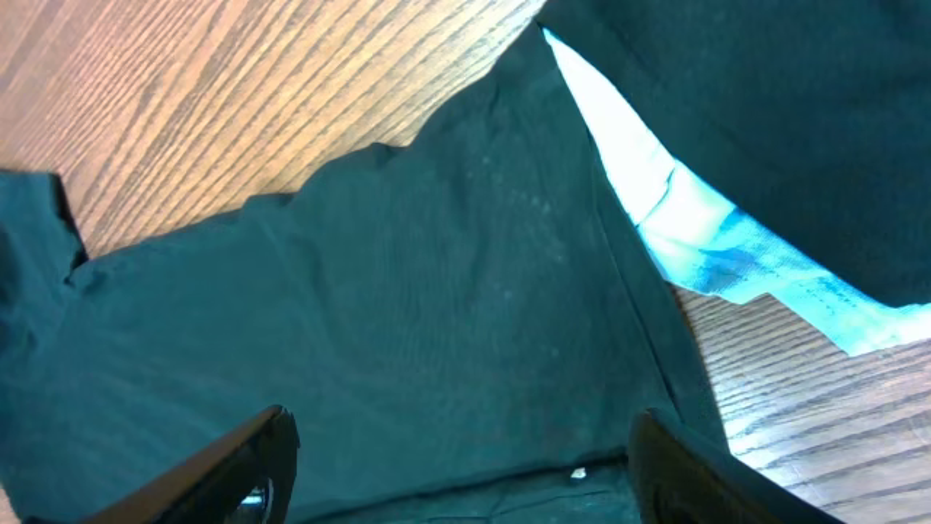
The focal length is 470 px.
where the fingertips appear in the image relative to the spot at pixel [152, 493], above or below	above
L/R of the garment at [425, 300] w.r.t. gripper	left
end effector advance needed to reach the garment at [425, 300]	0.127 m
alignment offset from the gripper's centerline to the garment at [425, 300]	left 0.018 m; down 0.041 m
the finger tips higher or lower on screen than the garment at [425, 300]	lower
